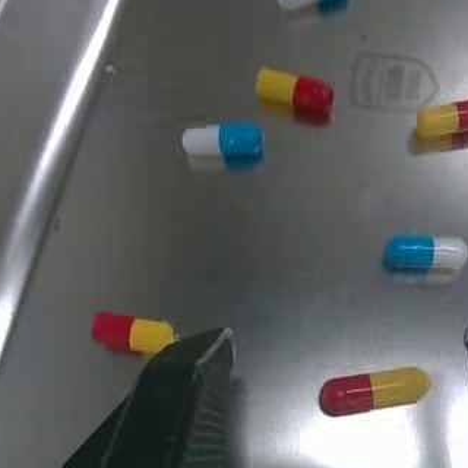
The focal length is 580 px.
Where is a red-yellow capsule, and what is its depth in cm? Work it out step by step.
Position in the image: (376, 389)
Edge pixels: (320, 399), (430, 384)
Size in the image = √((430 − 320)² + (399 − 384)²) = 111 px
Real size ≈ 2.3 cm
Distance from the camera = focal length × real size ÷ size in the image = 580 × 2.3 ÷ 111 = 12.0 cm
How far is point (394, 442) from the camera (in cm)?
11.9
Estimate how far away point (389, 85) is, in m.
0.16
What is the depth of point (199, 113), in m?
0.15
